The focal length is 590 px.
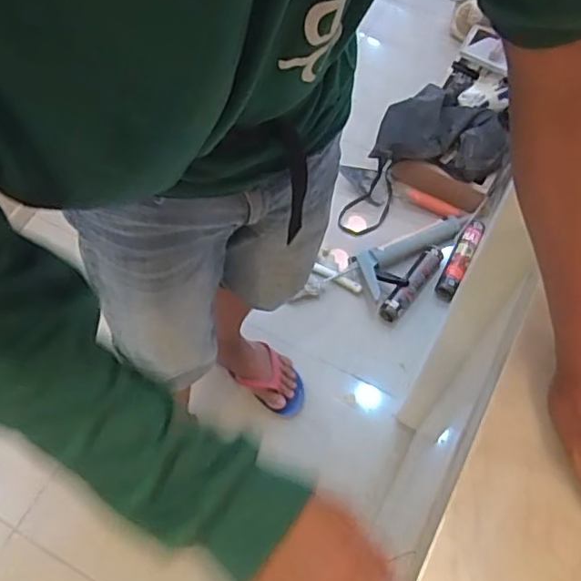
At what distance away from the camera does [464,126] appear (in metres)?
1.387

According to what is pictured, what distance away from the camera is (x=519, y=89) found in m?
0.336

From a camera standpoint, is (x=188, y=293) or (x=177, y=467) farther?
(x=188, y=293)

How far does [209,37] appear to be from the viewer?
0.283m

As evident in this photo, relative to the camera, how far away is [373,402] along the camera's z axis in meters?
1.304

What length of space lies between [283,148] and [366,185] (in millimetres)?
980

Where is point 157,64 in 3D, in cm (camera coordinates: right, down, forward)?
(-6.3, -10.8, 28.1)

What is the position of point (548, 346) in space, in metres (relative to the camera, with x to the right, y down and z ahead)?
(0.207, 0.045, 0.467)

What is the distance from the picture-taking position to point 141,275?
2.245ft

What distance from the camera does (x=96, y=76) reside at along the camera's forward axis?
271 millimetres

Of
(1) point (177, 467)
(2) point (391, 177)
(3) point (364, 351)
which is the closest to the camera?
(1) point (177, 467)

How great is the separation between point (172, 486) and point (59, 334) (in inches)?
4.61

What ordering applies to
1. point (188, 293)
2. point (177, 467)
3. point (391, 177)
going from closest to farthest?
1. point (177, 467)
2. point (188, 293)
3. point (391, 177)

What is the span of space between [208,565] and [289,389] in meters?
0.378

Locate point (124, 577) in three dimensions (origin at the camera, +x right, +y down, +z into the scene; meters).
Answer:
(-0.322, 0.558, 1.172)

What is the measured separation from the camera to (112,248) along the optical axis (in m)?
0.663

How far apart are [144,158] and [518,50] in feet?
0.739

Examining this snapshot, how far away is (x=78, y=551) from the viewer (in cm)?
119.2

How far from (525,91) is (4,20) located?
266 millimetres

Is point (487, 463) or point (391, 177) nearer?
point (487, 463)

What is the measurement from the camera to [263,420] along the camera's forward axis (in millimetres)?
1277

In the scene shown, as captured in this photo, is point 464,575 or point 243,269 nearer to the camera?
point 464,575

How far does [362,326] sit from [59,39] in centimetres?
117.5
